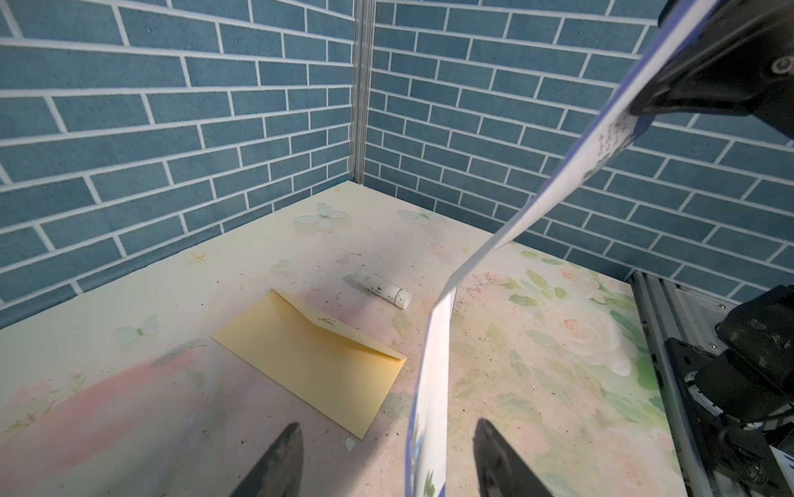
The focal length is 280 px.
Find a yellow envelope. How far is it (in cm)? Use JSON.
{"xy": [313, 357], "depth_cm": 34.3}
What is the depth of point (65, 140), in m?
0.328
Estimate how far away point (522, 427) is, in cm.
30.8
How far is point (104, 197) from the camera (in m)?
0.377
